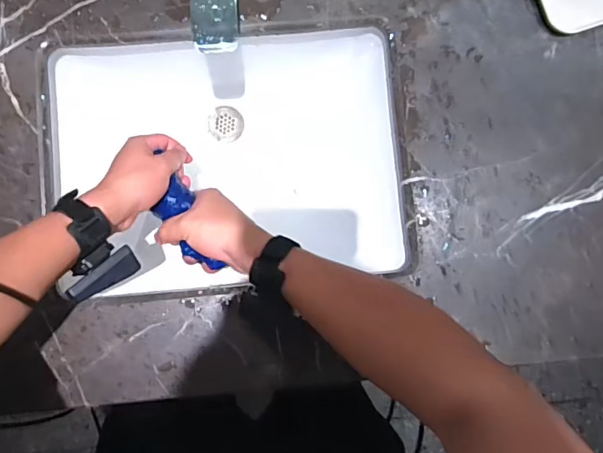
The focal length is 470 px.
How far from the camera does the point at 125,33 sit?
0.549 meters

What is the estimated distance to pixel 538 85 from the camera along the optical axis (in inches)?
24.23

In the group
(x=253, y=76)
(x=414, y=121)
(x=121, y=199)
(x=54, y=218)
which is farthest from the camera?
(x=253, y=76)

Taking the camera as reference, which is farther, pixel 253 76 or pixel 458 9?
pixel 253 76

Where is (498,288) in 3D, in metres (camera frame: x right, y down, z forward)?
(0.236, 0.073, 0.610)

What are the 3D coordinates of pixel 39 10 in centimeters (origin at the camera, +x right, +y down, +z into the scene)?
(-32.2, -26.5, 53.7)

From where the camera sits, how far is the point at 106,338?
1.794 feet

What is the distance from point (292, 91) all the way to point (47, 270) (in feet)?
1.556

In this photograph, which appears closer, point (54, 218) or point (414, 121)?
point (54, 218)

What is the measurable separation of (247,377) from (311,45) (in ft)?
1.568

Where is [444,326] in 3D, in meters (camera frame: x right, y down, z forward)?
(0.108, 0.076, 0.384)

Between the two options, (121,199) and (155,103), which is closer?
(121,199)

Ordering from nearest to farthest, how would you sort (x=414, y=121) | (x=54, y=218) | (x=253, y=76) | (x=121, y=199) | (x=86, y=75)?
(x=54, y=218), (x=121, y=199), (x=414, y=121), (x=86, y=75), (x=253, y=76)

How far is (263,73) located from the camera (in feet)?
2.404

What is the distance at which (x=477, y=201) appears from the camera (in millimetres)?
612

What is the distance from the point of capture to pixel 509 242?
2.017 feet

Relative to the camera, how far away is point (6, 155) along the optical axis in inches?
20.76

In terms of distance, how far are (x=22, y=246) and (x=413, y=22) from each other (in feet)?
1.692

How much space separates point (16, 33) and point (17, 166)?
16.4 cm

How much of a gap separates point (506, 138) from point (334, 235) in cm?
25.2

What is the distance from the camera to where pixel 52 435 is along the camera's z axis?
4.418 feet

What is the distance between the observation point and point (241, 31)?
22.58 inches

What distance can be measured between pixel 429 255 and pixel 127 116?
482mm
